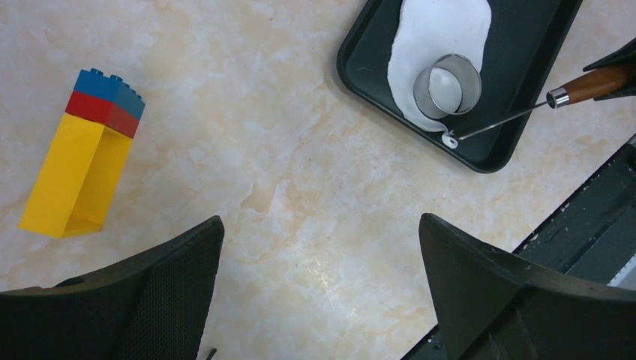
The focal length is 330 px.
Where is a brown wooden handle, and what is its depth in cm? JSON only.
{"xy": [601, 82], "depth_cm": 30.0}
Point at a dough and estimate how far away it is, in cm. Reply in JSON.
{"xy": [445, 25], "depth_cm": 39.8}
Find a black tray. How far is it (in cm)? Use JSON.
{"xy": [531, 24], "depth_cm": 43.5}
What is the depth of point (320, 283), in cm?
35.5
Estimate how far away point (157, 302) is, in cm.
8.7
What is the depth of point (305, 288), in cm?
35.2
